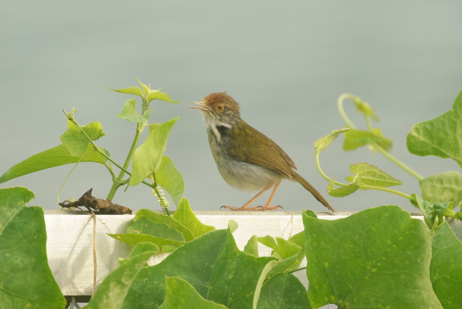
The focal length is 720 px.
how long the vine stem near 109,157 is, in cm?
Approximately 8.9 cm.
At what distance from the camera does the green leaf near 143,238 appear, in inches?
Approximately 15.5 in.
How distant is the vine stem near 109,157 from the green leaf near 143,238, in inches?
Approximately 2.5 in.
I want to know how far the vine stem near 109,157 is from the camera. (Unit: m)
Approximately 0.432 m.
